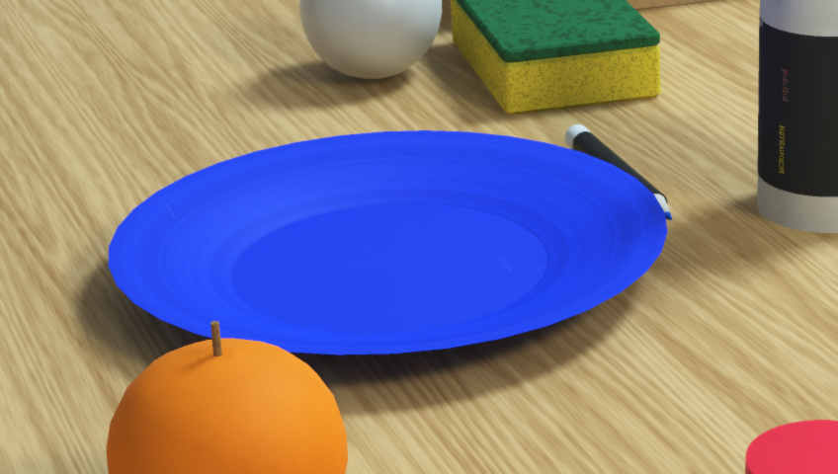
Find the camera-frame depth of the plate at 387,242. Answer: 33.4 inches
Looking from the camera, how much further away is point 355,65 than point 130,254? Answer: 7.6 inches
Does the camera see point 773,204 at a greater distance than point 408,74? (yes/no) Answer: no
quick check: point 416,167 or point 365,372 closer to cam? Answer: point 365,372
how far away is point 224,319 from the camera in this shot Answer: 30.4 inches
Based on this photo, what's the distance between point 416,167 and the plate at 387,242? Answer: 2.4 inches
